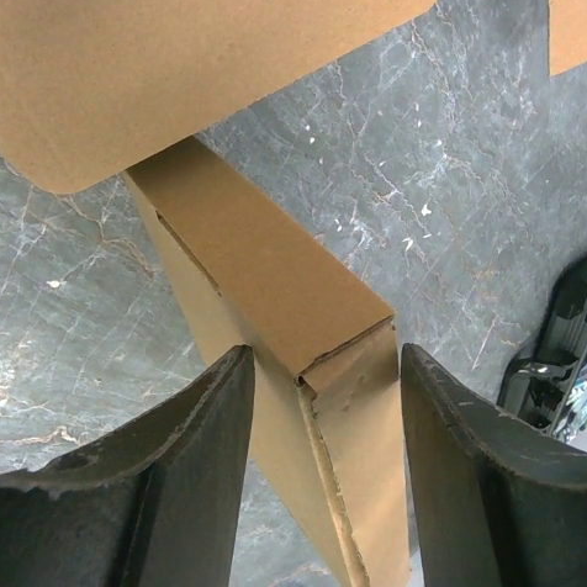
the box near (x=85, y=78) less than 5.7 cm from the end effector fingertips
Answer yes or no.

no

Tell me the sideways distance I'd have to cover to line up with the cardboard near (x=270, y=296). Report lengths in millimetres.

14 mm left

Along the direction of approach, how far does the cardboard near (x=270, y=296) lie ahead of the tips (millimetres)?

5 mm

